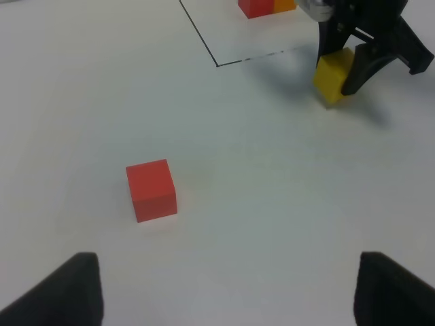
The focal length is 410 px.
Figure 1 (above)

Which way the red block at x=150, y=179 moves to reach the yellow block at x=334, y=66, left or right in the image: right.
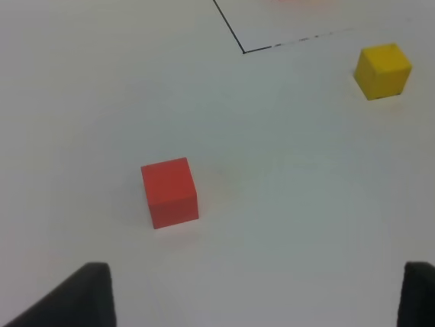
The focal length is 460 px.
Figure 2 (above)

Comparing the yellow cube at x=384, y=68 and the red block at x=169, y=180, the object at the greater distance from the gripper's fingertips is the yellow cube.
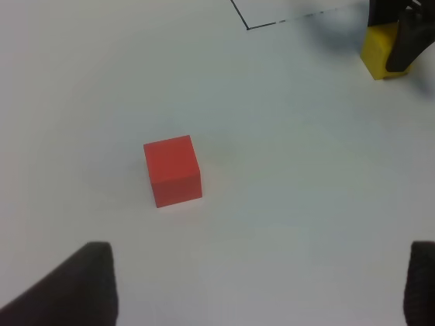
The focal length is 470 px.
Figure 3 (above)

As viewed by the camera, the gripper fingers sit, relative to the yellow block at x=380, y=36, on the left.
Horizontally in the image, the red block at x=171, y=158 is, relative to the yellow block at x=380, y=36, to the left.
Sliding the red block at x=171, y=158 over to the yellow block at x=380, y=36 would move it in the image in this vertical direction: up.
